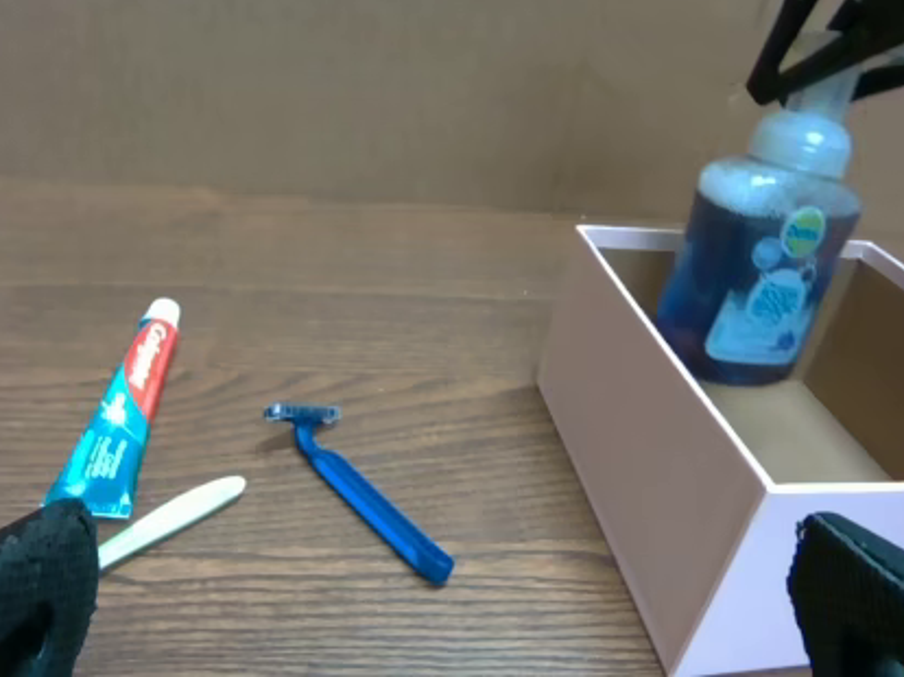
**Question:** Suppose the image is cut down the middle and the two halves trade places. Would the blue razor located at (308, 416) then sit in the right-hand half?
**Answer:** yes

**Question:** Is a leftward move in the image the correct choice for getting from the blue razor located at (308, 416) to the toothpaste tube located at (94, 479)?
**Answer:** yes

